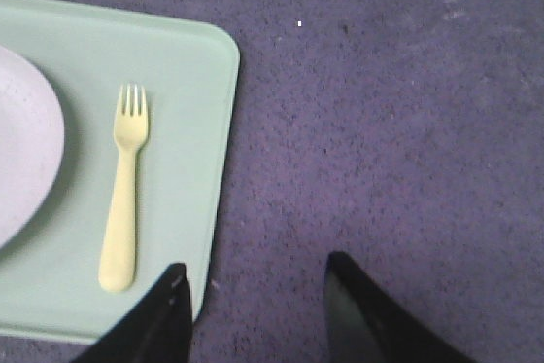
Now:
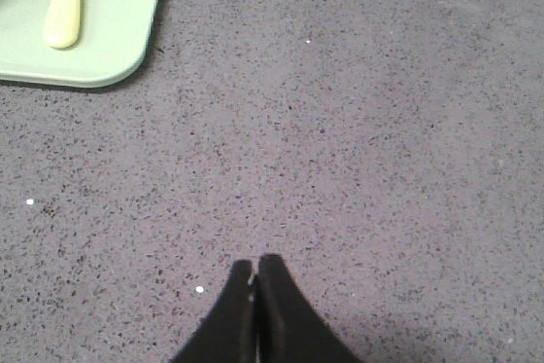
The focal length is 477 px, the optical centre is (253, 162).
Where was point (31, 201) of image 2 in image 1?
out of view
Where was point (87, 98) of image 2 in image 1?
hidden
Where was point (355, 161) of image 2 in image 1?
out of view
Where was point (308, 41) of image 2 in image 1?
hidden
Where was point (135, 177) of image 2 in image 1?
out of view
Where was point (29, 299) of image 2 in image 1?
out of view
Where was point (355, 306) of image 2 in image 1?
out of view
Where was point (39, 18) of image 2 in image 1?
[93, 249]
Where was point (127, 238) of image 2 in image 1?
out of view
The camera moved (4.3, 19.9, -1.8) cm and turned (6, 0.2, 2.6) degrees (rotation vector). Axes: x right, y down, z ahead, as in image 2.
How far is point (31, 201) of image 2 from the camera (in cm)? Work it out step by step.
Same point in image 1: out of view, so can't triangulate
Estimated depth ≈ 26.5 cm
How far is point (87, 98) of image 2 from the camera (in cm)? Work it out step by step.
Same point in image 1: hidden, so can't triangulate
Estimated depth ≈ 30.5 cm
